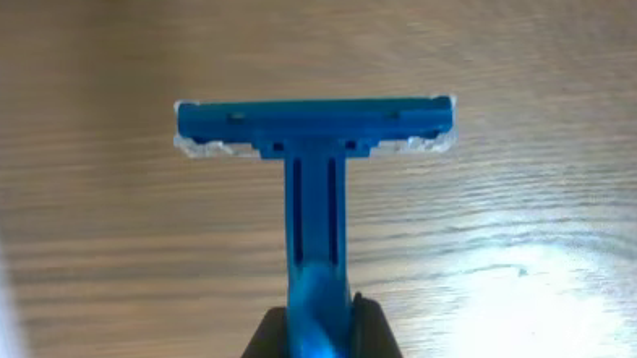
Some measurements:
How far is the spot at column 360, row 198 from where the picture was taken? Use a full sentence. The estimated depth of the spot at column 360, row 198 from the camera is 20.1 cm.
Now find how far the spot at column 636, row 143 is from the spot at column 218, row 289. Use a full sentence. The distance from the spot at column 218, row 289 to the spot at column 636, row 143 is 16.8 cm.
What depth would a depth sensor at the camera report for the spot at column 496, row 99? Use a full sentence. From the viewpoint of this photo, the spot at column 496, row 99 is 19.1 cm away.
So how far away from us is the spot at column 636, row 143 in this picture? Use a full sentence. The spot at column 636, row 143 appears at a camera distance of 19.9 cm.
How far away from the viewer does the spot at column 216, row 250 sit? Use a full sentence. Seen from the camera, the spot at column 216, row 250 lies at a depth of 20.5 cm.
distance from camera to the spot at column 260, row 234? Use a full sentence. Seen from the camera, the spot at column 260, row 234 lies at a depth of 20.3 cm.
Camera-to-spot at column 151, row 281 range? Use a full sentence. The distance between the lens and the spot at column 151, row 281 is 20.8 cm.
